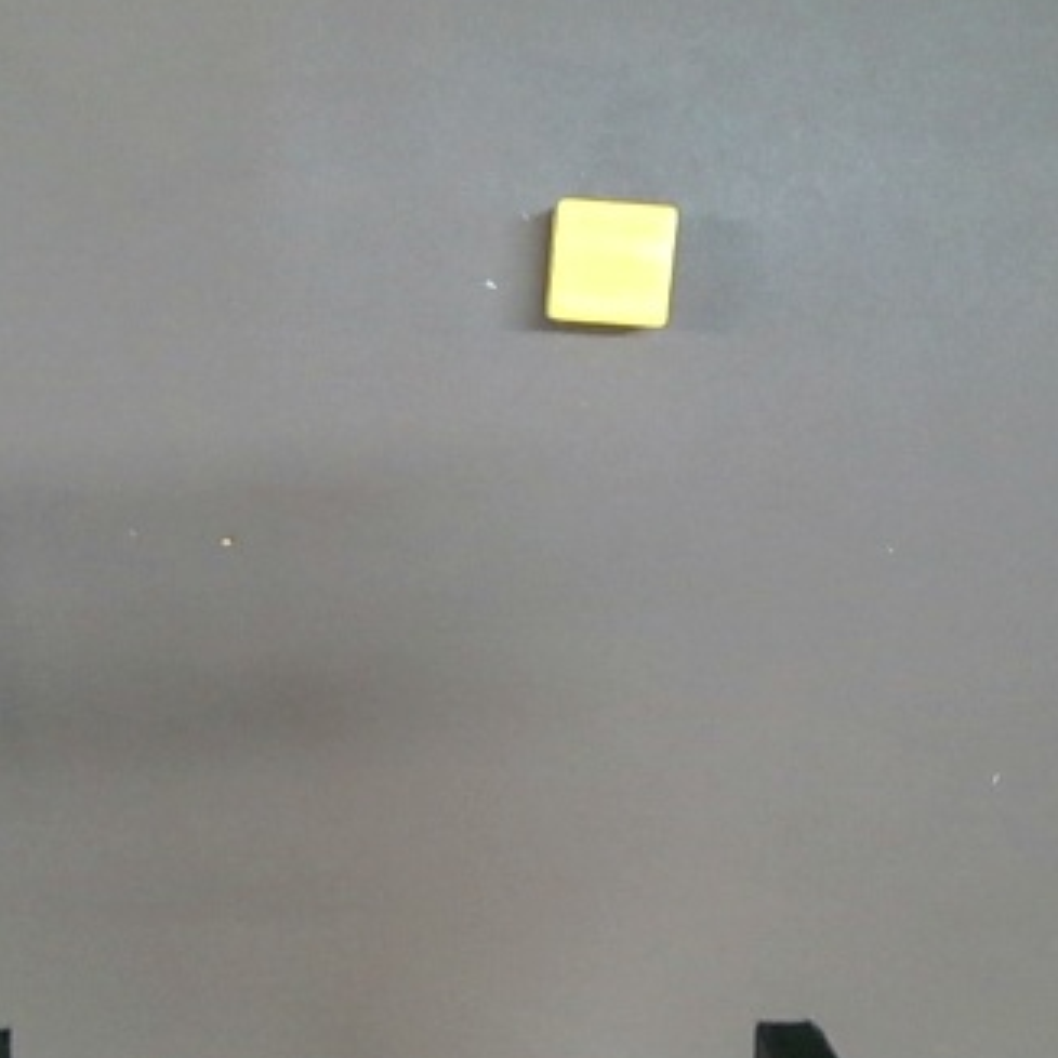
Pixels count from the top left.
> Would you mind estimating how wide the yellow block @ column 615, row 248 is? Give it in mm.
~50 millimetres
